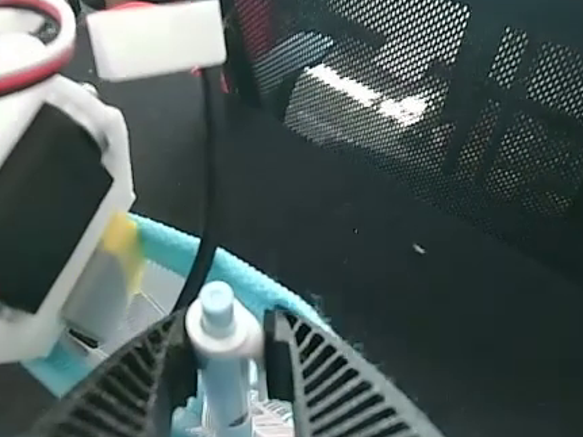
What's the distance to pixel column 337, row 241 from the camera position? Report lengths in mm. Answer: 374 millimetres
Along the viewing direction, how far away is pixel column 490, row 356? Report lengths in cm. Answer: 32.5 centimetres
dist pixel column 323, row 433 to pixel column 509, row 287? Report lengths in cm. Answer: 29.5 centimetres
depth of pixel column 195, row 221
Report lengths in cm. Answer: 37.8 centimetres
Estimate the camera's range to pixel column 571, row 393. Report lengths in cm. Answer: 31.5 centimetres
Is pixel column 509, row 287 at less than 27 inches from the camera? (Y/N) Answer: Y
